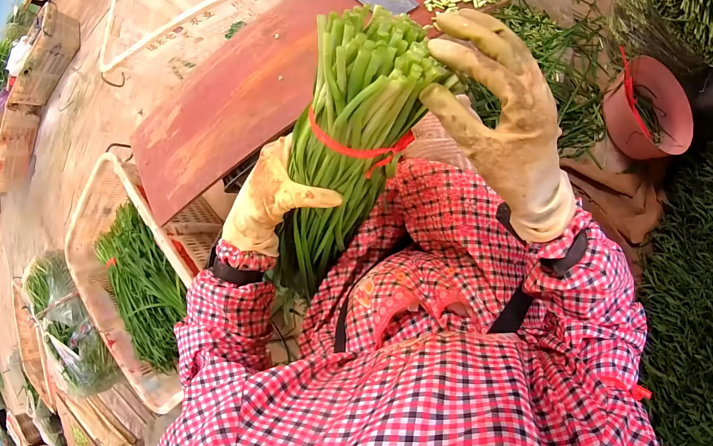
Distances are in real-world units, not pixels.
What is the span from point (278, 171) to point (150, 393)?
0.847 m

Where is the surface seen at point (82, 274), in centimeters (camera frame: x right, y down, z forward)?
(-95.0, 17.5, 82.3)

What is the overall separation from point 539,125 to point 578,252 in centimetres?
12.6

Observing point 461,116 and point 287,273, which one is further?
point 287,273

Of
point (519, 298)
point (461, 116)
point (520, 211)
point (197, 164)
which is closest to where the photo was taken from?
point (461, 116)

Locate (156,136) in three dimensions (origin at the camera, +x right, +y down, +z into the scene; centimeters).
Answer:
(-47.3, -21.3, 65.0)

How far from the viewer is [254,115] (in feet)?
1.922

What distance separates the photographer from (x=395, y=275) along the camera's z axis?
38.1cm

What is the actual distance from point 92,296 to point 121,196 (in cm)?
36.6

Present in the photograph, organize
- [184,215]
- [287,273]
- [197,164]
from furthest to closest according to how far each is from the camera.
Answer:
[184,215] → [197,164] → [287,273]

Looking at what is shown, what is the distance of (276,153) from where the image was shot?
1.116 feet

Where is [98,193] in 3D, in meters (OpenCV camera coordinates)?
(-0.812, -0.105, 0.787)

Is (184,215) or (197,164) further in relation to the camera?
(184,215)

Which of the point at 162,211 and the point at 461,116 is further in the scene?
the point at 162,211

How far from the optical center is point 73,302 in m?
0.752

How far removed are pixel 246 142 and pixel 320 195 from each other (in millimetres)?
346

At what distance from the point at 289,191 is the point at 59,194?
193.3 cm

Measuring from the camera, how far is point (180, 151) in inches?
24.90

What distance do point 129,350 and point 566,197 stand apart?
3.646 feet

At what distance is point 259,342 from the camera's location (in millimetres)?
375

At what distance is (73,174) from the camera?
1269mm

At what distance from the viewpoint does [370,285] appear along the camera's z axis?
380mm

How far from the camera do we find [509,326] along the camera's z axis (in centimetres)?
35.2
